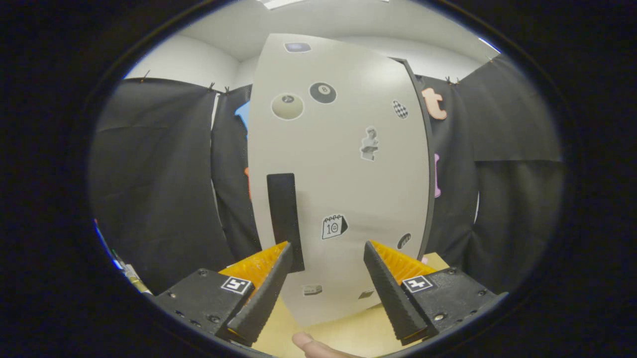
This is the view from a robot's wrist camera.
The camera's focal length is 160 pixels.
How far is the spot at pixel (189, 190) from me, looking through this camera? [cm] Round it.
Roughly 72 centimeters.

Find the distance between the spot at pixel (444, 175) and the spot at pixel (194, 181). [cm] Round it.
Roughly 151 centimeters.

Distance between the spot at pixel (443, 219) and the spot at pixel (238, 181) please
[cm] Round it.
Roughly 131 centimeters.

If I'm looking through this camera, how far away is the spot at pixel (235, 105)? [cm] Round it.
Roughly 85 centimeters.

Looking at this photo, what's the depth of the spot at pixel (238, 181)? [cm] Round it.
Roughly 88 centimeters.

